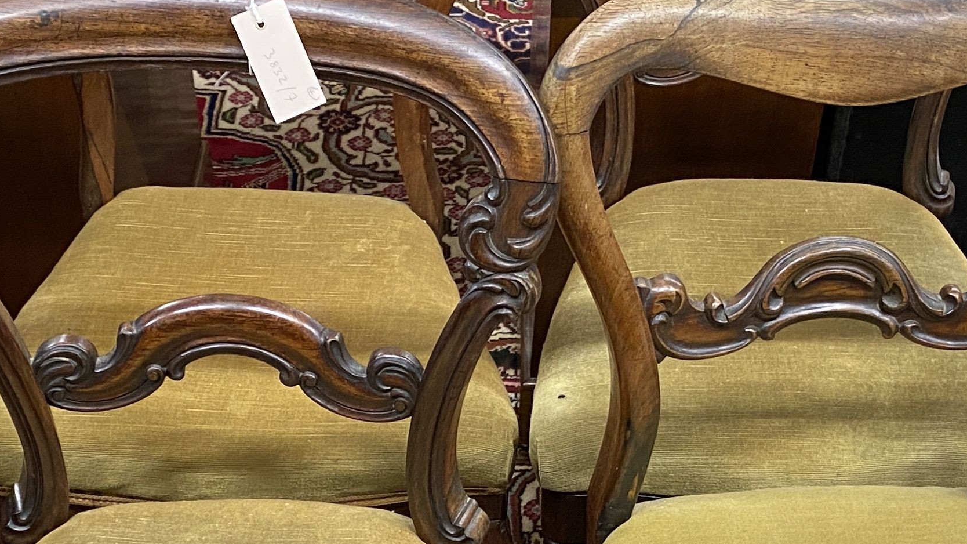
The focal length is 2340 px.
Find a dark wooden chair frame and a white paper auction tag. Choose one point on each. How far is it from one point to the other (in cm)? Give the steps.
Dark wooden chair frame: at (160, 354), depth ~ 165.1 cm
White paper auction tag: at (278, 61), depth ~ 147.5 cm
Gap across the image ~ 19.9 cm
Depth gap = 165.1 - 147.5 = 17.6 cm
Straight-line distance = sqrt(gap across the image**2 + depth gap**2) = sqrt(19.9**2 + 17.6**2) = 26.6 cm
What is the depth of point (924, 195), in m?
2.053
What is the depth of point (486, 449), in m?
1.847
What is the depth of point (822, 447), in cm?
185.2
